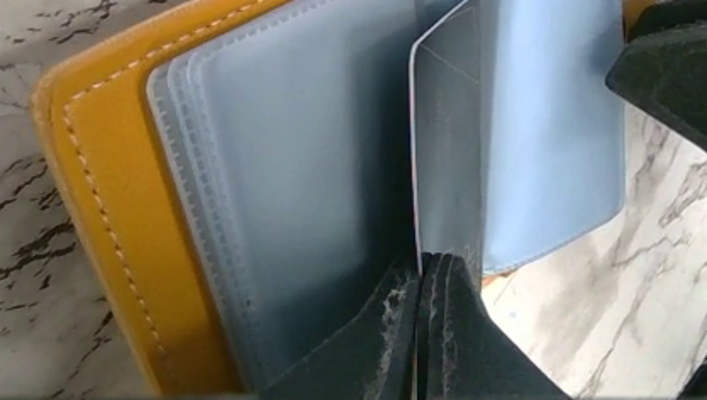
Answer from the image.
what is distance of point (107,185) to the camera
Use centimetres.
~10.5 cm

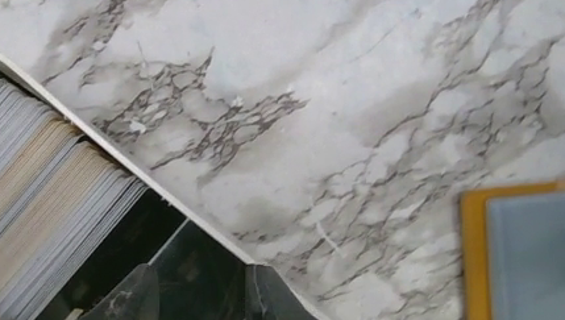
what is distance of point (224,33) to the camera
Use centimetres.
~31.2 cm

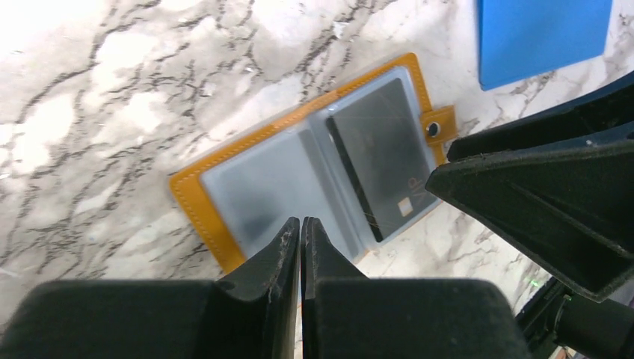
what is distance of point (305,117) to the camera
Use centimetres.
~17.4 cm

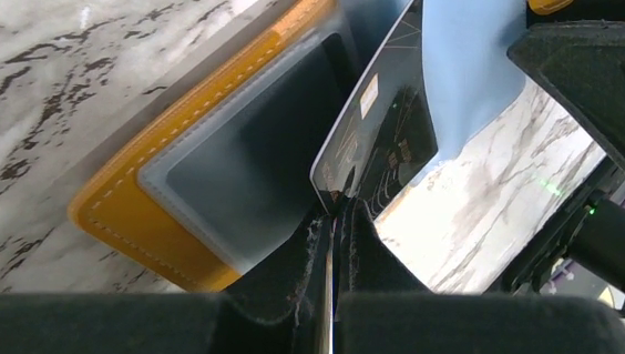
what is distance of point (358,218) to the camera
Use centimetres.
~12.2 cm

